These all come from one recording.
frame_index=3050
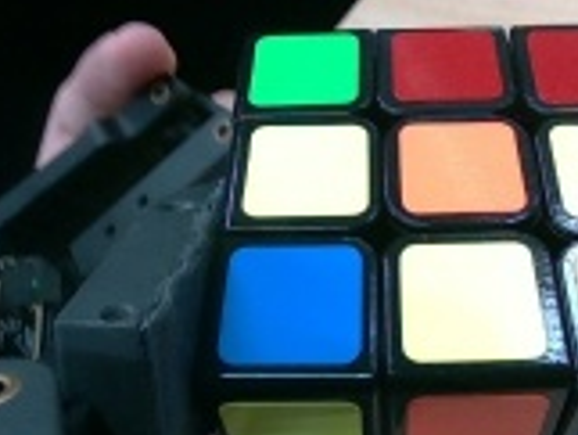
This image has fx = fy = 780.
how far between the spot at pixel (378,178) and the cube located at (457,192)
0.4 in.
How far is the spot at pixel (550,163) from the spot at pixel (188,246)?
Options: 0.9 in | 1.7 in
1.7 in
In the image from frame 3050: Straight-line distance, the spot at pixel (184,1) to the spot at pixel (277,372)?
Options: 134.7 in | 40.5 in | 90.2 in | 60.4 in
40.5 in
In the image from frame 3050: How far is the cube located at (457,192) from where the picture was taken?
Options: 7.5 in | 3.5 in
3.5 in
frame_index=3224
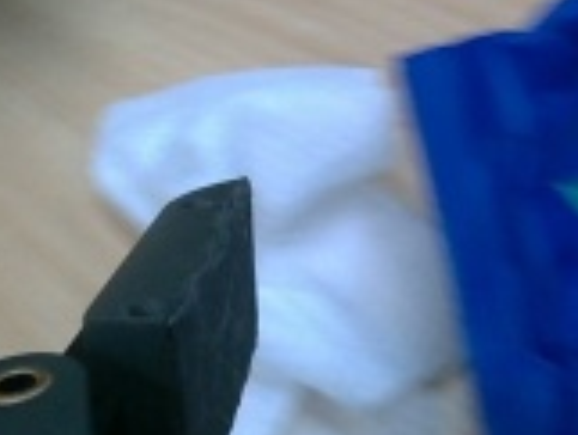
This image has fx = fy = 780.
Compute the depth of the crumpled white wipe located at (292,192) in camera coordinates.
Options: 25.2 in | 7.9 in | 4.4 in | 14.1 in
7.9 in
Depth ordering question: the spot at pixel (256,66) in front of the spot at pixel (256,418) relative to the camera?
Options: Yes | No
No
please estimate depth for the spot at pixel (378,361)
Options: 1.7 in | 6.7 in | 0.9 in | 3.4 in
6.7 in
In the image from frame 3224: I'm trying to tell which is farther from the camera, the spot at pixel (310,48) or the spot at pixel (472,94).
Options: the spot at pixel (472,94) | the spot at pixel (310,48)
the spot at pixel (310,48)
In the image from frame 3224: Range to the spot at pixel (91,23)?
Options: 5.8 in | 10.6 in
10.6 in
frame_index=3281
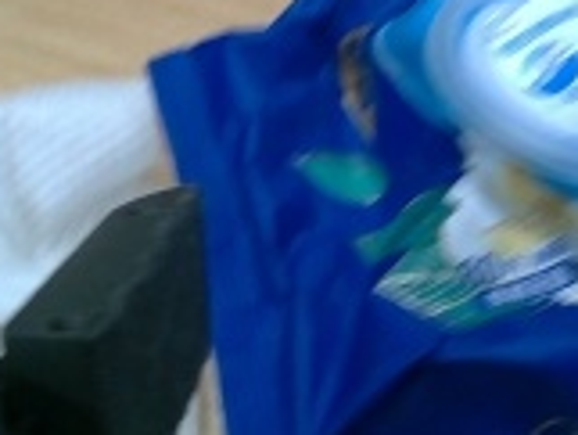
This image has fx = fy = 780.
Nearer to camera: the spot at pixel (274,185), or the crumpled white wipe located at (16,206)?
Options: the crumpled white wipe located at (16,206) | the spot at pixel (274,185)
the spot at pixel (274,185)
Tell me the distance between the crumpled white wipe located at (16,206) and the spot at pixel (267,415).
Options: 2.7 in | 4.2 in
4.2 in
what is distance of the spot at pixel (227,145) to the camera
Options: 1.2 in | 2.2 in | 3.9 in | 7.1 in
7.1 in
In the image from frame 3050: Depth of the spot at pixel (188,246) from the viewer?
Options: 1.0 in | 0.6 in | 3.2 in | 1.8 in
3.2 in
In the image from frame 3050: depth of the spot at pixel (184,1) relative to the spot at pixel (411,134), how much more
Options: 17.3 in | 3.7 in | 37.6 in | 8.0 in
37.6 in
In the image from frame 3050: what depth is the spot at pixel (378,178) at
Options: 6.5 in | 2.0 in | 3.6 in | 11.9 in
3.6 in
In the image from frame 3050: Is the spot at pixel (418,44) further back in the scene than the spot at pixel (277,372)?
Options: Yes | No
Yes
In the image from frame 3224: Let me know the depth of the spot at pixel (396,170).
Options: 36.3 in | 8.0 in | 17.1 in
8.0 in
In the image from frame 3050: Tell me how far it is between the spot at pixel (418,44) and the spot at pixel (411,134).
0.7 in.
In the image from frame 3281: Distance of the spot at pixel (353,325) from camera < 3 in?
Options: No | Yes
No
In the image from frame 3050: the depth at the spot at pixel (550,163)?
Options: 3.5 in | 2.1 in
3.5 in
